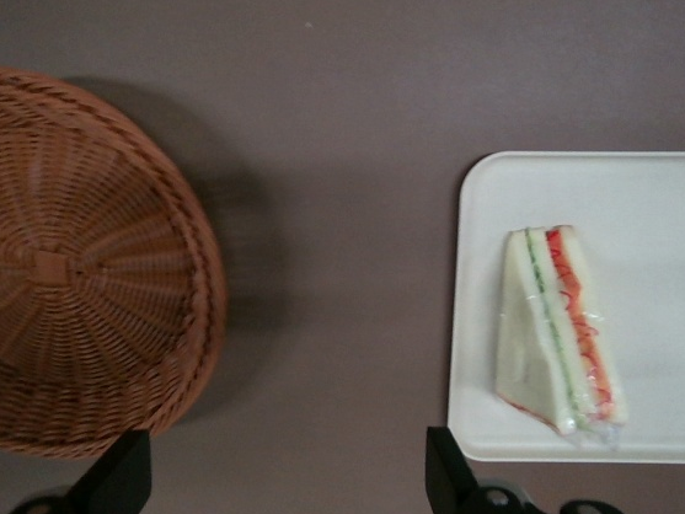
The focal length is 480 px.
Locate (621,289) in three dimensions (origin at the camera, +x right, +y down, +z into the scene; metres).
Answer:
(0.223, 0.026, 0.373)

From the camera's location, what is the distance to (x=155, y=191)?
0.361m

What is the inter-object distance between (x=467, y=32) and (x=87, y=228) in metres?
0.317

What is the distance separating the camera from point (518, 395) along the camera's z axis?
14.03 inches

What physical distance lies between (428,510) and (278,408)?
173 mm

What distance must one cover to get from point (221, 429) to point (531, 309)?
286 millimetres

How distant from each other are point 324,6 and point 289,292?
21.5cm

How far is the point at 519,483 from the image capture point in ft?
1.411

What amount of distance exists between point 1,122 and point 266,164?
19.0cm

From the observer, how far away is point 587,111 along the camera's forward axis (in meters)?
0.340

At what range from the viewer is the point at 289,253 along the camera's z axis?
38.3 centimetres

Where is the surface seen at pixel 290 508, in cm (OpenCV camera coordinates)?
(-4.8, 23.7, 45.2)

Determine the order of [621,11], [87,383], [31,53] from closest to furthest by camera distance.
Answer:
[621,11]
[31,53]
[87,383]

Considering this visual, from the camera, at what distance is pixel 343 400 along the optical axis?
417 millimetres

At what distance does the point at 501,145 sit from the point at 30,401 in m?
0.434

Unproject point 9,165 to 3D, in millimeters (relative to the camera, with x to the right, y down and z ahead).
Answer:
(-248, -68, 361)

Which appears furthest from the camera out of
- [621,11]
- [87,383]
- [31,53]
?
[87,383]

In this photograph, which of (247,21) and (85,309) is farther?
(85,309)

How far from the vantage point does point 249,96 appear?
0.352m

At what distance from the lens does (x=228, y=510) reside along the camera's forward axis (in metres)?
0.457

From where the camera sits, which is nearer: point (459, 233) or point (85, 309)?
point (459, 233)

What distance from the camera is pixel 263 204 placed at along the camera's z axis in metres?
0.373
